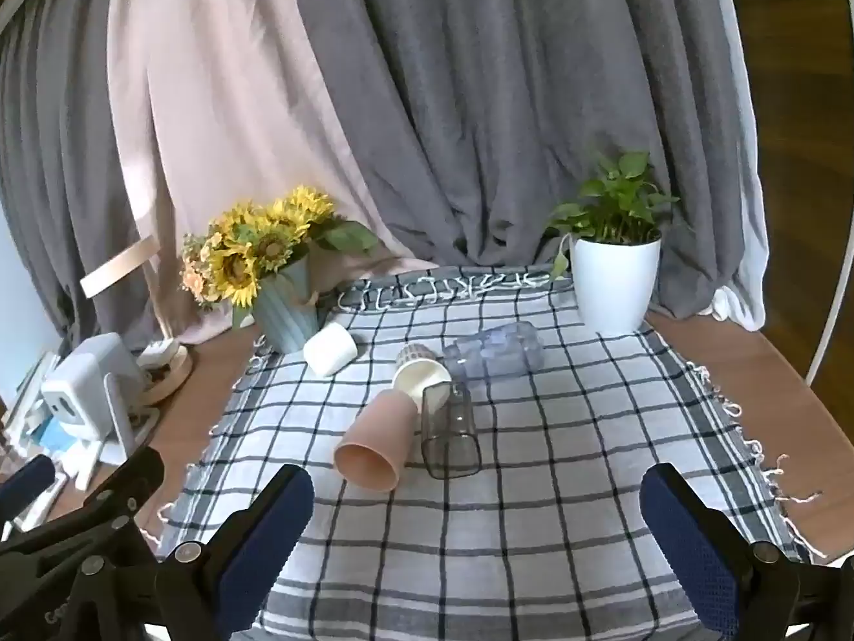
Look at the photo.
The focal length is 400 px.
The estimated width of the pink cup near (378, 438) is 2.6 inches.
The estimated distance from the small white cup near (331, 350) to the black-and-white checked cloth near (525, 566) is 16.3 inches.
